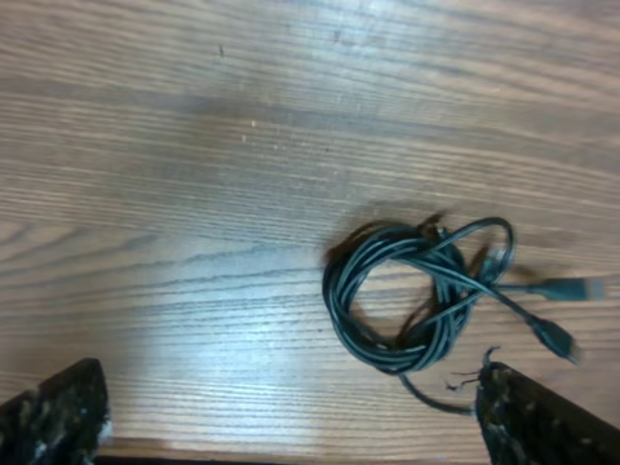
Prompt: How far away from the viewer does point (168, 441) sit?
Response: 13.5 inches

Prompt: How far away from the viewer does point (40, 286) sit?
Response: 11.2 inches

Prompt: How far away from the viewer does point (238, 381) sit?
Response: 12.9 inches

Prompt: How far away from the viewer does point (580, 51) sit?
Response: 10.1 inches

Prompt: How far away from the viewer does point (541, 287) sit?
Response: 12.4 inches

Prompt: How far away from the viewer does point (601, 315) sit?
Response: 12.9 inches

